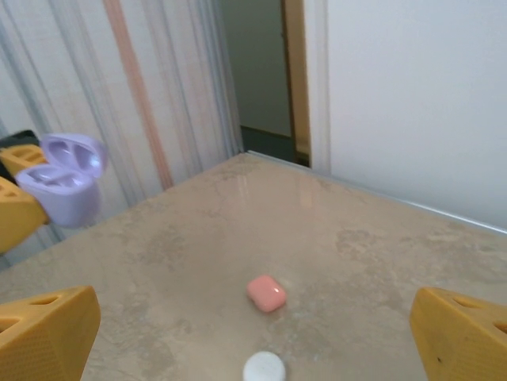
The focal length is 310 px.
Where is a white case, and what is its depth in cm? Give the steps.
Location: (264, 367)
Edges: (244, 365), (283, 365)
Span in pixels = 283 − 244 = 39 px
True span ≈ 4.6 cm
Depth = focal length × true span ÷ span in pixels = 310 × 4.6 ÷ 39 = 36.6 cm
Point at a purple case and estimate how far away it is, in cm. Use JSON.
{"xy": [63, 184], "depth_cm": 16.5}
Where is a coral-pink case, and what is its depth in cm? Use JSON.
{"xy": [266, 294], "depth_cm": 45.1}
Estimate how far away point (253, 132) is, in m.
3.62
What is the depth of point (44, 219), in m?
0.17
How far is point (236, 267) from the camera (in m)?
0.54
